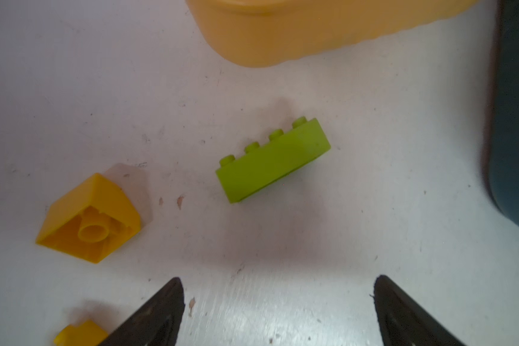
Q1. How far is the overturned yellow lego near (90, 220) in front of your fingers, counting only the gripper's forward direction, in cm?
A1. 2.9 cm

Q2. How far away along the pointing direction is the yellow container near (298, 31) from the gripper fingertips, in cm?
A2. 6.9 cm

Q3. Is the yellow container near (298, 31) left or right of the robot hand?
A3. Right

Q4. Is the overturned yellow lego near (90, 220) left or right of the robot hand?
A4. Left

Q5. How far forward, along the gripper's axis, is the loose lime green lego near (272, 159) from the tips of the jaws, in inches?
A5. 1.7 in

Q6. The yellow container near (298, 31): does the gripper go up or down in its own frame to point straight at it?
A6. Up

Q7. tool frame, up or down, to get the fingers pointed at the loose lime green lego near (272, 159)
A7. Up

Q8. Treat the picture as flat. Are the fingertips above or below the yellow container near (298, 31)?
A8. Below

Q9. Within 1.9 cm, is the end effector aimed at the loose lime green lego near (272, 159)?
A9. Nope

